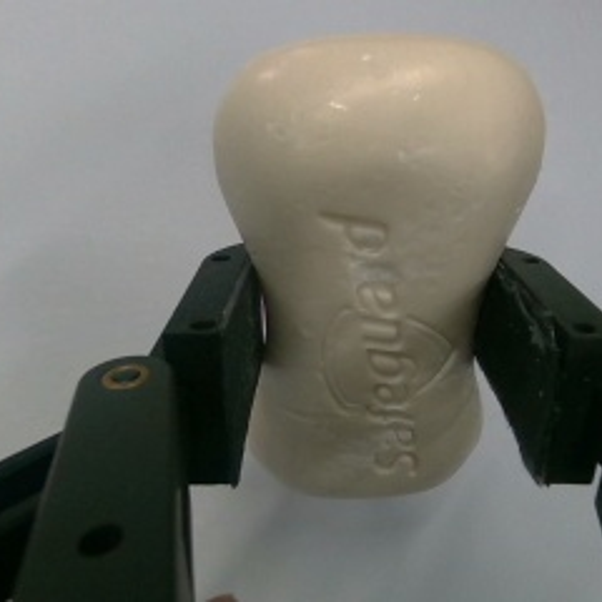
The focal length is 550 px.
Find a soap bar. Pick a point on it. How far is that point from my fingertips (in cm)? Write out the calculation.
Where the fingertips would meet: at (360, 277), depth ≈ 10.8 cm
Soap bar: at (377, 129), depth ≈ 7.9 cm
Forward = object depth − fingertip depth = 7.9 − 10.8 = -2.9 cm
Right of the fingertips ≈ 0.1 cm
Down from the fingertips ≈ -2.0 cm
Distance = √(forward² + right² + down²) = √((-2.9)² + 0.1² + (-2.0)²) = 3.5 cm
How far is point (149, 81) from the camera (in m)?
0.19
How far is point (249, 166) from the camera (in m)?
0.09
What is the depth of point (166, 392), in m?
0.07
